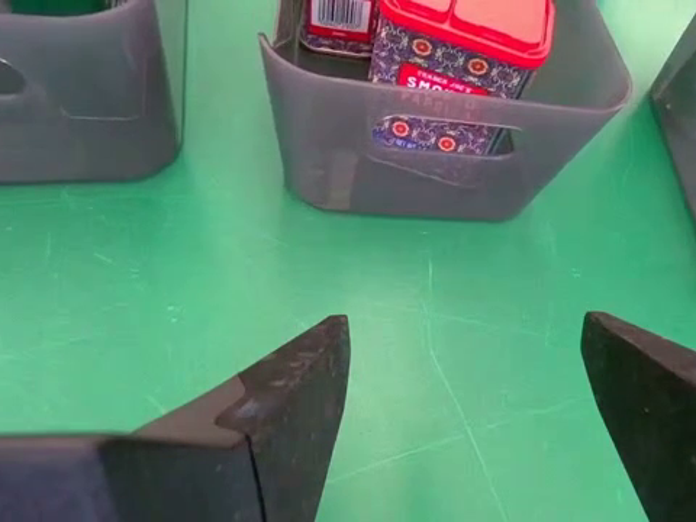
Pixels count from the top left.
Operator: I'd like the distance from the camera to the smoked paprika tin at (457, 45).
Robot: Around 18.4 centimeters.
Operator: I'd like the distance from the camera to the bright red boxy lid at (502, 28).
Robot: Around 18.4 centimeters.
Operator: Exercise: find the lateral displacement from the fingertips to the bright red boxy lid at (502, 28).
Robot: Something like 2.3 centimeters to the right.
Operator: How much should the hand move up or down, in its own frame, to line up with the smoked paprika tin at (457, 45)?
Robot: You need 7.0 centimeters up.
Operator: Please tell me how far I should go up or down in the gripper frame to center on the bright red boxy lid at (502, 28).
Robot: It's 7.7 centimeters up in the gripper's frame.
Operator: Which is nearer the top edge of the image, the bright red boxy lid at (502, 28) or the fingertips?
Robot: The bright red boxy lid at (502, 28) is nearer the top of the image than the fingertips.
